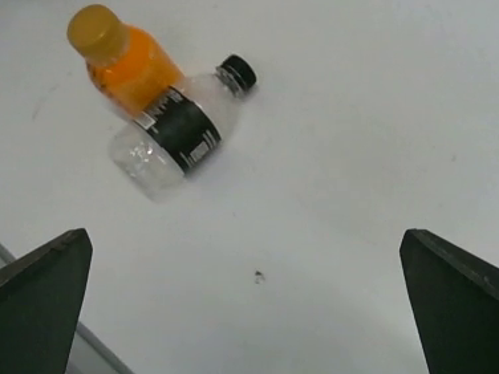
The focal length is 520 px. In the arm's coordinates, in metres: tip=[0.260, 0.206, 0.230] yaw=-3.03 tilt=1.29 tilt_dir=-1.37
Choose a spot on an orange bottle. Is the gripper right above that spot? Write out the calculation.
Orange bottle: at (130, 69)
Spot straight below the gripper: (358, 335)
Error right in the picture ≈ -0.145 m
Error up in the picture ≈ 0.195 m
Picture right, in the arm's axes = (cos(yaw), sin(yaw)) = (cos(-3.03), sin(-3.03)) = (-0.994, -0.111)
Picture up, in the arm's axes = (-sin(yaw), cos(yaw)) = (0.111, -0.994)
Move = error right · picture right + error up · picture up = -0.145 · (-0.994, -0.111) + 0.195 · (0.111, -0.994) = (0.166, -0.178) m
Target = tip + move = (0.260, 0.206) + (0.166, -0.178) = (0.426, 0.028) m
Distance to move = √(0.166² + (-0.178)²) = 0.243 m
Lined up (within 0.02 m)? 0.243 ≥ 0.02, so no
